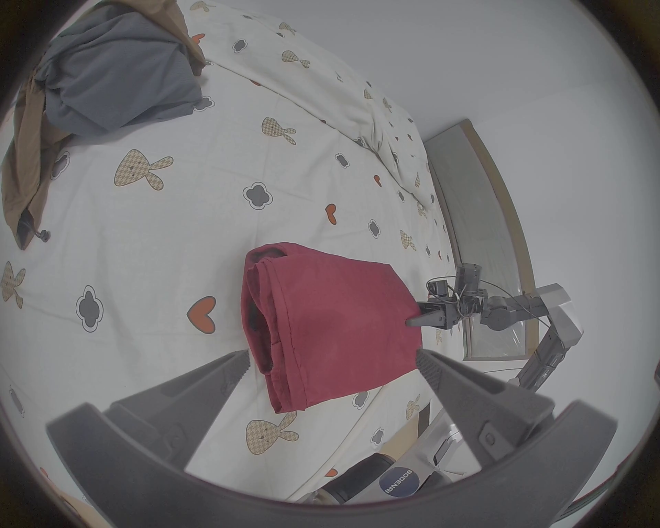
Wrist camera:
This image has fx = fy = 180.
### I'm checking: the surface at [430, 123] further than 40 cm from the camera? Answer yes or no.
Yes.

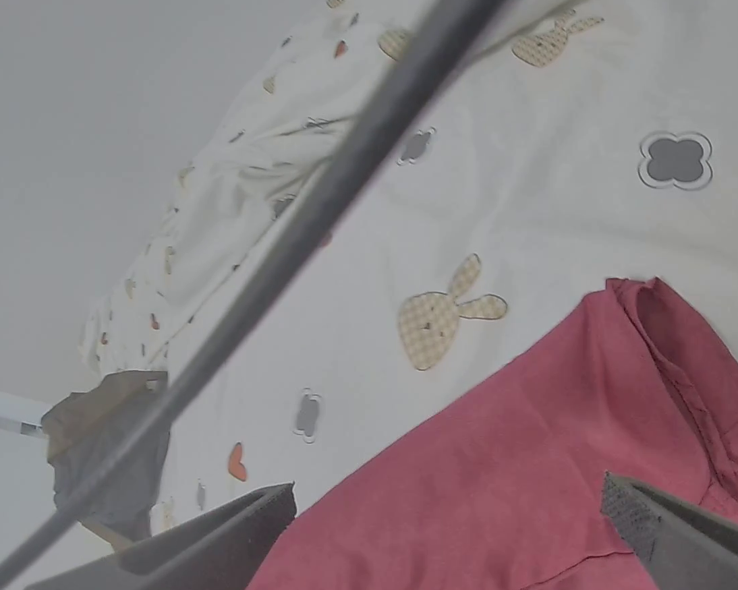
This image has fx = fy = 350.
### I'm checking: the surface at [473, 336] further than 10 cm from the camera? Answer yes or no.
Yes.

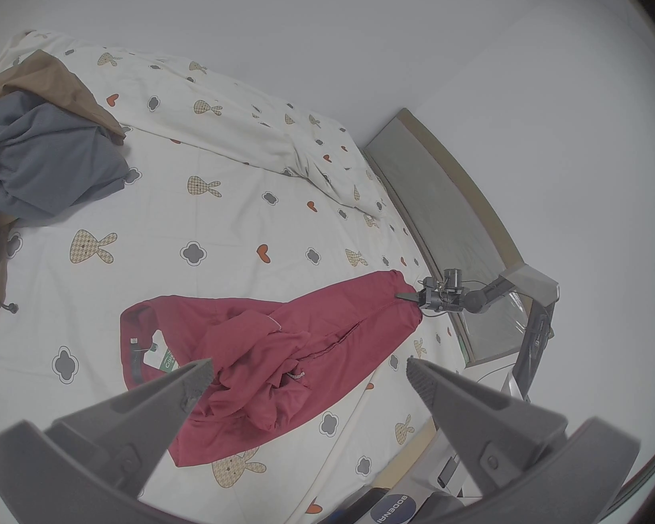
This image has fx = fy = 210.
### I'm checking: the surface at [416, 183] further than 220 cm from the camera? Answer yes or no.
No.

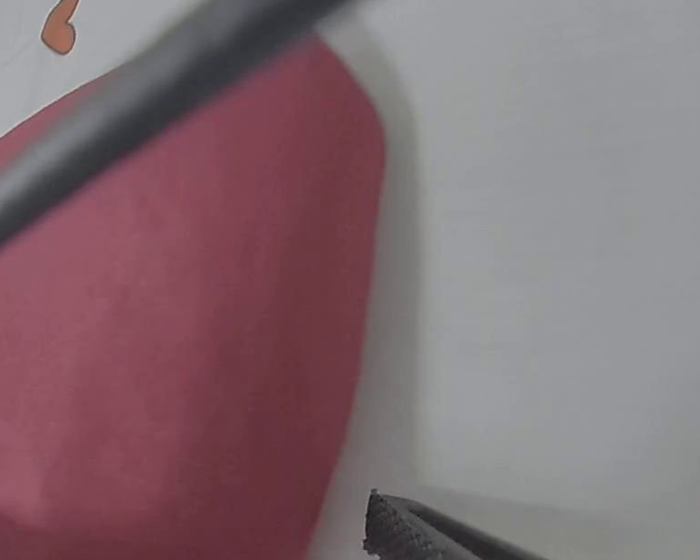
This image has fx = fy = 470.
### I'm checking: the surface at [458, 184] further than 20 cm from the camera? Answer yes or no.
No.

